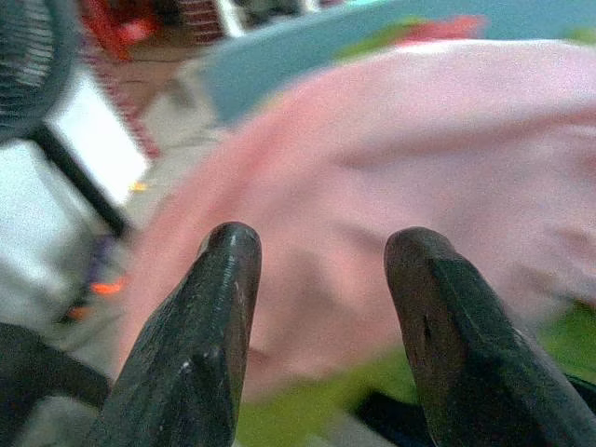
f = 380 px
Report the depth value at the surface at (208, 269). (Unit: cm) Roughly 7.3 cm.
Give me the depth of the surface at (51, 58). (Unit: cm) Its depth is about 41.4 cm.
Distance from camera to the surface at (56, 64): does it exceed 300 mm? yes
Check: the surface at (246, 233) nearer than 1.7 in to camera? no
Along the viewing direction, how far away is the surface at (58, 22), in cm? Roughly 41.3 cm.
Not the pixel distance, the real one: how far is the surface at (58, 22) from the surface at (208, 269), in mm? They're about 485 mm apart.
